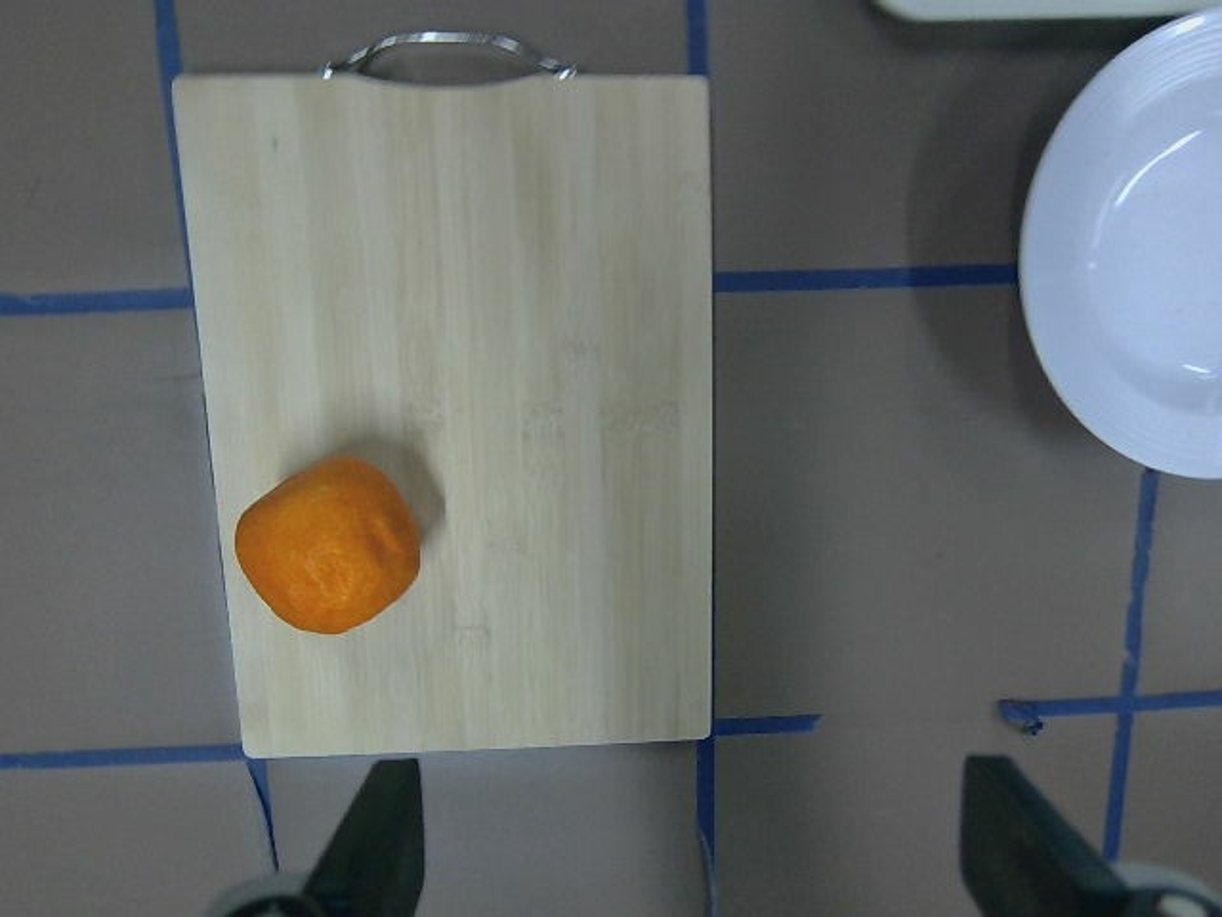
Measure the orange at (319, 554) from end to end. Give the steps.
Real size ≈ 6.5 cm
Edges: (260, 594), (402, 500)
Size in pixels = √((402 - 260)² + (594 - 500)²) = 170 px
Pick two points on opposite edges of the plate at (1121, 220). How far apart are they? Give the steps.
Real size ≈ 16.9 cm
Edges: (1120, 56), (1120, 451)
Size in pixels = 451 - 56 = 395 px
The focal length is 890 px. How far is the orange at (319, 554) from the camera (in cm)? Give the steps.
Distance = focal length · real size / size in pixels = 890 · 6.5 / 170 = 34.0 cm
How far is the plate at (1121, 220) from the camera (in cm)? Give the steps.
Distance = focal length · real size / size in pixels = 890 · 16.9 / 395 = 38.1 cm
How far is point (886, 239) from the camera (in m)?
0.382
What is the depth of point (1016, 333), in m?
0.397
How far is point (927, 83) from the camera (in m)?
0.366
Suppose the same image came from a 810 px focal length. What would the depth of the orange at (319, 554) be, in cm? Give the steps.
Distance = focal length · real size / size in pixels = 810 · 6.5 / 170 = 31.0 cm
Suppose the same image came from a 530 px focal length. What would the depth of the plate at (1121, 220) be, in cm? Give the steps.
Distance = focal length · real size / size in pixels = 530 · 16.9 / 395 = 22.7 cm
